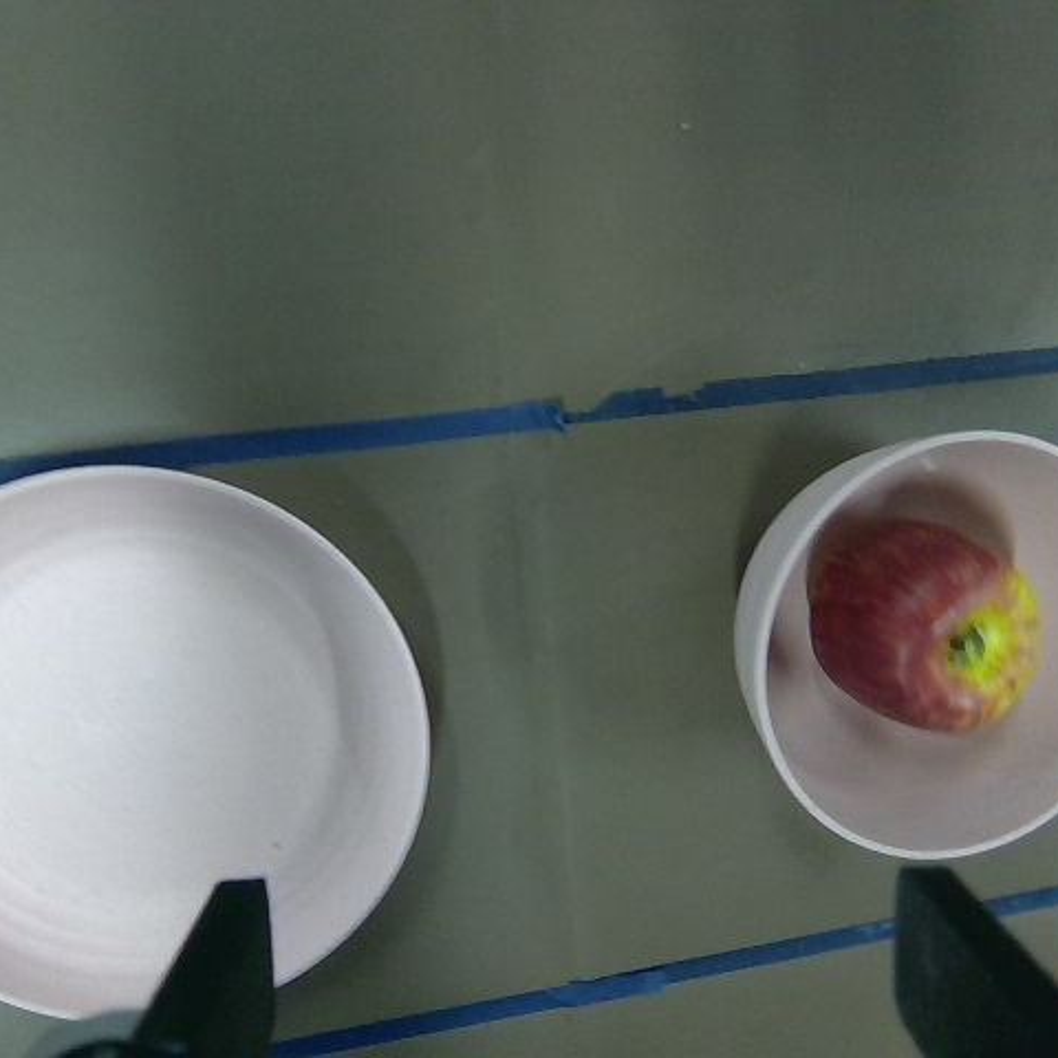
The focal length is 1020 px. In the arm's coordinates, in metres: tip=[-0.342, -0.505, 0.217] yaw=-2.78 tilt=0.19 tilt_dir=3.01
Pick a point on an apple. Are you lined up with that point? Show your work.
Apple: pixel (922, 622)
Spot straight below the gripper: (429, 576)
Offset right in the image ≈ 0.162 m
Offset up in the image ≈ -0.011 m
Image right, in the arm's axes = (cos(yaw), sin(yaw)) = (cos(-2.78), sin(-2.78)) = (-0.935, -0.354)
Image up, in the arm's axes = (-sin(yaw), cos(yaw)) = (0.354, -0.935)
Move = offset right · image right + offset up · image up = 0.162 · (-0.935, -0.354) + (-0.011) · (0.354, -0.935) = (-0.155, -0.047) m
New position = tip + move = (-0.342, -0.505) + (-0.155, -0.047) = (-0.497, -0.552) m
Length of the move = √((-0.155)² + (-0.047)²) = 0.162 m
Lined up (within 0.02 m)? 0.162 ≥ 0.02, so no
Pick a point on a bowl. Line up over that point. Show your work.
Bowl: pixel (902, 792)
Spot straight below the gripper: (429, 576)
Offset right in the image ≈ 0.172 m
Offset up in the image ≈ -0.083 m
Image right, in the arm's axes = (cos(yaw), sin(yaw)) = (cos(-2.78), sin(-2.78)) = (-0.935, -0.354)
Image up, in the arm's axes = (-sin(yaw), cos(yaw)) = (0.354, -0.935)
Move = offset right · image right + offset up · image up = 0.172 · (-0.935, -0.354) + (-0.083) · (0.354, -0.935) = (-0.190, 0.017) m
New position = tip + move = (-0.342, -0.505) + (-0.190, 0.017) = (-0.532, -0.488) m
Length of the move = √((-0.190)² + 0.017²) = 0.191 m
Lined up before the move (within 0.02 m)? 0.191 ≥ 0.02, so no
